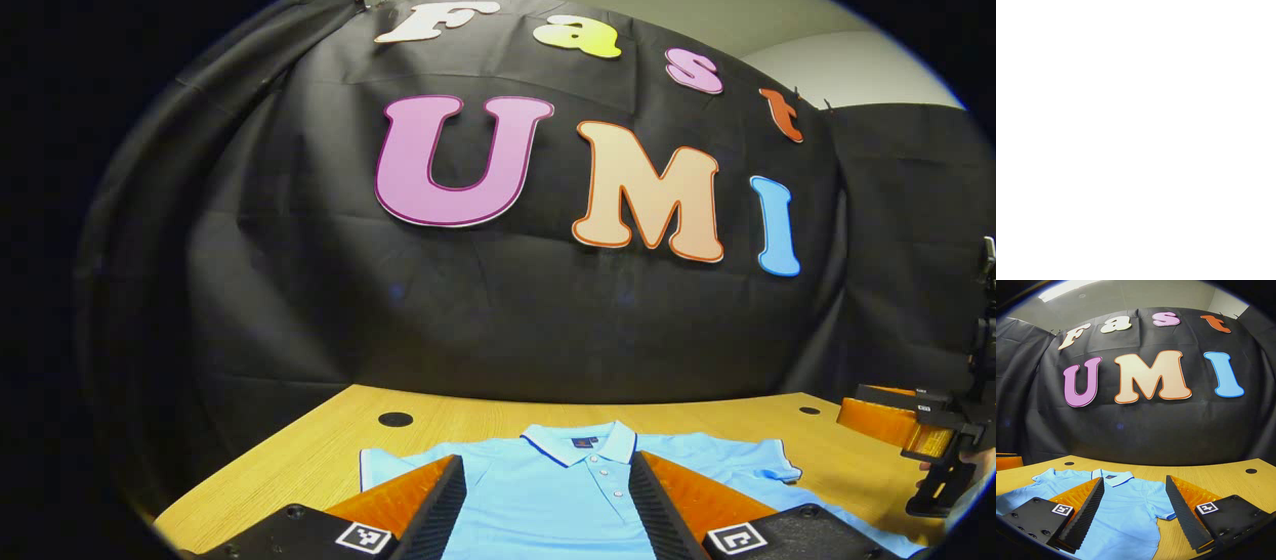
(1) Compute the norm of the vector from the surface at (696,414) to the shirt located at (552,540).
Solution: The actual distance between the surface at (696,414) and the shirt located at (552,540) is close to 15.6 inches.
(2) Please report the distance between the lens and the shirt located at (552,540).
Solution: From the lens, the shirt located at (552,540) is about 6.7 inches away.
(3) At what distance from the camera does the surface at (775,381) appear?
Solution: The camera is separated from the surface at (775,381) by 20.1 inches.
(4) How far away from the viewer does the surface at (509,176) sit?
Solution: The surface at (509,176) has a depth from the camera of 22.0 inches.
